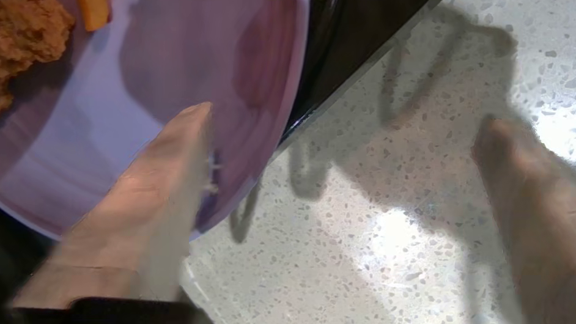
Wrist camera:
Range to the spot at pixel <2, 128>? No need to be exact.
Answer:
7 inches
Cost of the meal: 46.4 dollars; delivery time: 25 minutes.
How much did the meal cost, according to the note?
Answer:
The meal cost 46.4 dollars.
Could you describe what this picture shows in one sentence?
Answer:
A close-up view shows a purple plate with some orange-brown food at its edge, beside a pale speckled surface, with blurry gripper fingers in the foreground.
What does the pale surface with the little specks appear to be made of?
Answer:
Speckled stone or terrazzo
Is the camera more than 6 inches away from the spot at pixel <348, 252>?
Answer:
yes
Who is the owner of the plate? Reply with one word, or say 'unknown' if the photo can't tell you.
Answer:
Unknown
Pick the farther one: the lilac plate at <184, 27> or the spot at pixel <486, 296>.
Answer:
the spot at pixel <486, 296>
